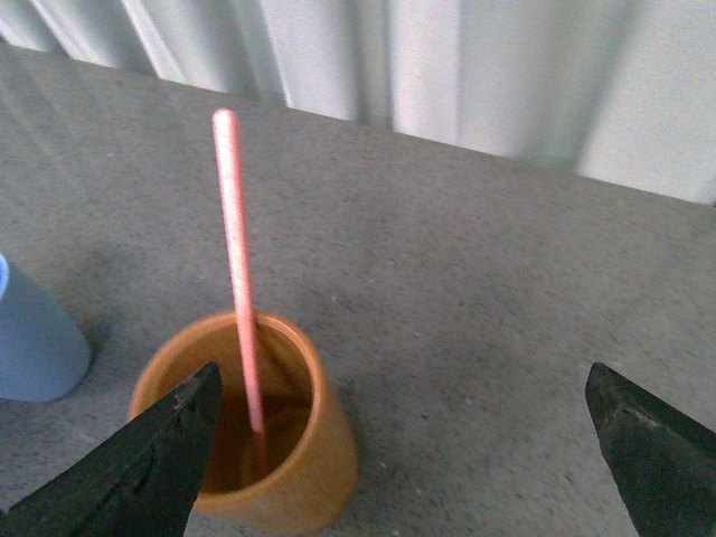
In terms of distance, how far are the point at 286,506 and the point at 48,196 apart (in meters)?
0.439

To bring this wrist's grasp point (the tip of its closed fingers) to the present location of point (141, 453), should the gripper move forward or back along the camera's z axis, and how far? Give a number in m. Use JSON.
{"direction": "back", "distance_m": 0.032}

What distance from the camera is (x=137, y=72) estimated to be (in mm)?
602

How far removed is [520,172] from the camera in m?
0.422

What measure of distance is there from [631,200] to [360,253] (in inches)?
9.66

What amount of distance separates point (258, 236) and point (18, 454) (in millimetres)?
237

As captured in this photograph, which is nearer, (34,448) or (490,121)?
(34,448)

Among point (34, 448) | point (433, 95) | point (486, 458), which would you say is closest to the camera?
point (486, 458)

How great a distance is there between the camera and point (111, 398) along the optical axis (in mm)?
325

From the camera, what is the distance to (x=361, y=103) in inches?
18.98

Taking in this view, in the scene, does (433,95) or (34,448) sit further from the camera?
(433,95)

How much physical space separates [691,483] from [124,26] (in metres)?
0.702

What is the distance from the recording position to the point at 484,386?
1.010 feet

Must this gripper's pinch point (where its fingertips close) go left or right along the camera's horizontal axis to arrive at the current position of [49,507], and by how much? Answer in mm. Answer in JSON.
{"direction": "left", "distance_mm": 49}

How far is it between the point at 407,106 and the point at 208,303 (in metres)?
0.268

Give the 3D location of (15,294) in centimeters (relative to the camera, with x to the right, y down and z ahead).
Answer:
(-20.5, 1.2, 26.3)

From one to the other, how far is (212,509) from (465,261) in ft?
0.888

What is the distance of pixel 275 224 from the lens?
410 millimetres

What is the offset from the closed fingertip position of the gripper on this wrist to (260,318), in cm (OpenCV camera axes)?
(-5.3, -0.2, 10.2)

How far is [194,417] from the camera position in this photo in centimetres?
8.4

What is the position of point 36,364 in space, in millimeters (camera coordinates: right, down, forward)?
(-209, 58, 286)

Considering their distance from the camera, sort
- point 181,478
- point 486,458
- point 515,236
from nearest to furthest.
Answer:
point 181,478
point 486,458
point 515,236

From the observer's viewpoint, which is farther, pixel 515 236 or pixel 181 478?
pixel 515 236

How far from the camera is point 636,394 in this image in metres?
0.086

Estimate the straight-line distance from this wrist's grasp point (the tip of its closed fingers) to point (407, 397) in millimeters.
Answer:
219

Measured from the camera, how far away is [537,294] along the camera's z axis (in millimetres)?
346

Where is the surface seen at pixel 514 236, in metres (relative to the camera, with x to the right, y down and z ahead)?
(0.133, -0.032, 0.381)
